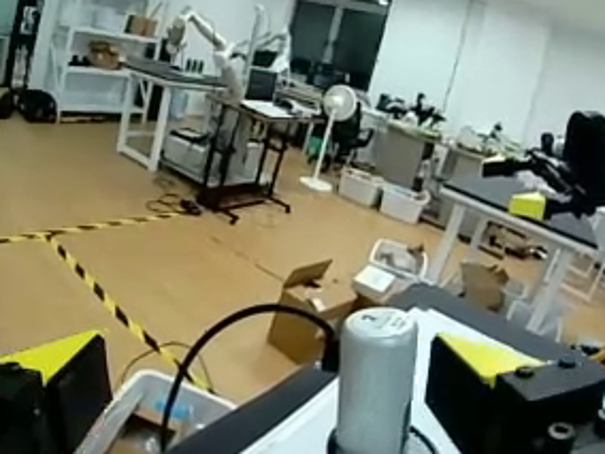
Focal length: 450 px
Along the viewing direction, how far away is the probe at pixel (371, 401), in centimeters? 26.1
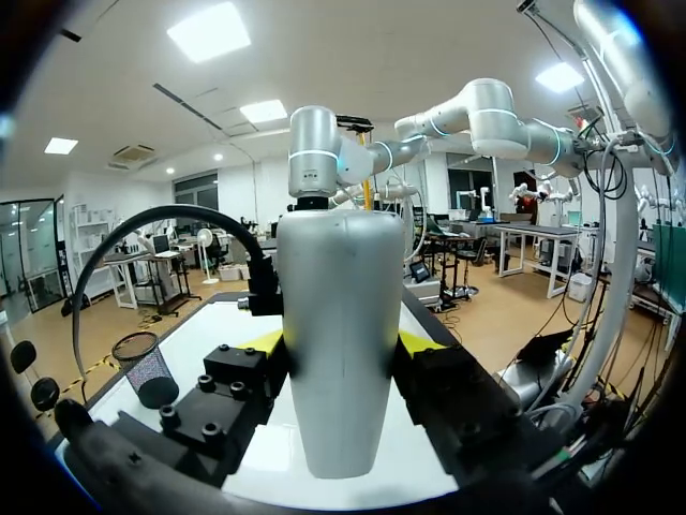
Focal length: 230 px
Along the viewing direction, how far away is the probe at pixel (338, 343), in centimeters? 8.3
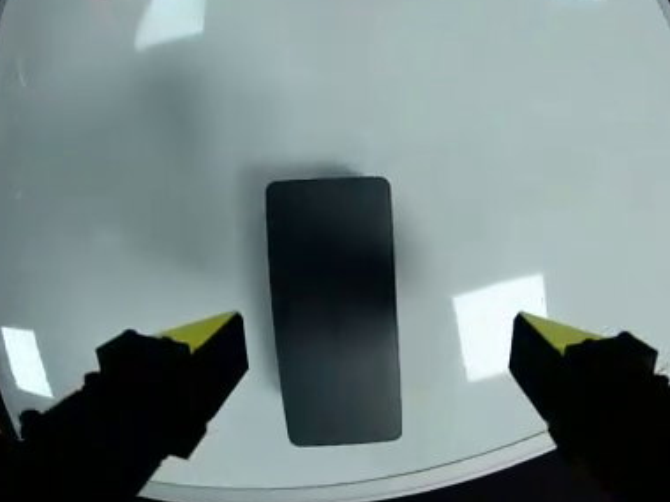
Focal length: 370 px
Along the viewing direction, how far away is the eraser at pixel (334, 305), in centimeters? 13.9
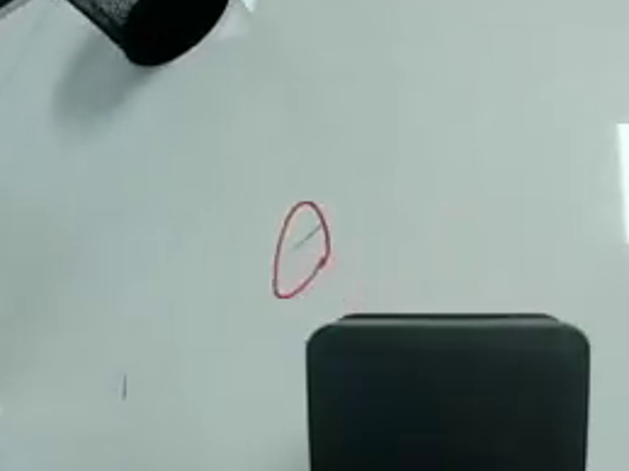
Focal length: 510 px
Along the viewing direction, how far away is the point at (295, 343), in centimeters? 22.9
